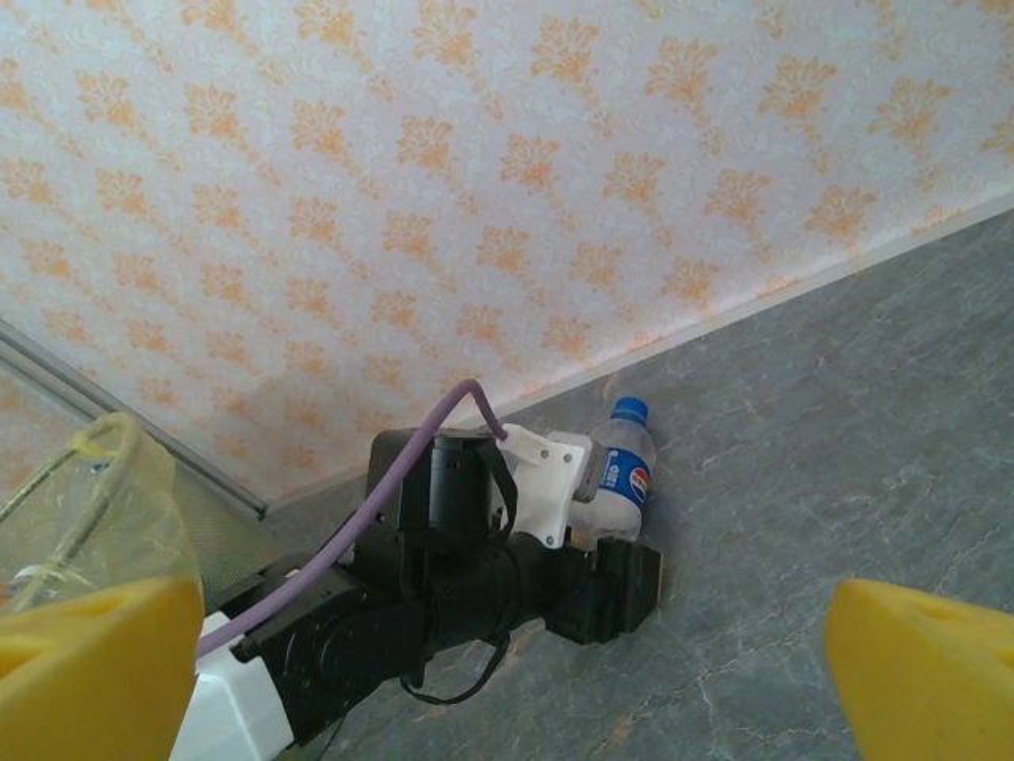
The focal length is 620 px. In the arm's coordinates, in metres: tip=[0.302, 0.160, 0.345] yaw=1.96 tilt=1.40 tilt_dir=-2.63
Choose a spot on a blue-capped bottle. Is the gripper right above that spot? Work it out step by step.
Blue-capped bottle: at (610, 514)
Going straight down, the gripper lands: below the image
Error right in the image ≈ -0.102 m
Error up in the image ≈ 0.244 m
Image right, in the arm's axes = (cos(yaw), sin(yaw)) = (cos(1.96), sin(1.96)) = (-0.379, 0.925)
Image up, in the arm's axes = (-sin(yaw), cos(yaw)) = (-0.925, -0.379)
Move = error right * image right + error up * image up = -0.102 * (-0.379, 0.925) + 0.244 * (-0.925, -0.379) = (-0.187, -0.187) m
New position = tip + move = (0.302, 0.160) + (-0.187, -0.187) = (0.115, -0.027) m
Distance to move = sqrt((-0.187)^2 + (-0.187)^2) = 0.264 m
Lined up (within 0.02 m)? 0.264 >= 0.02, so no
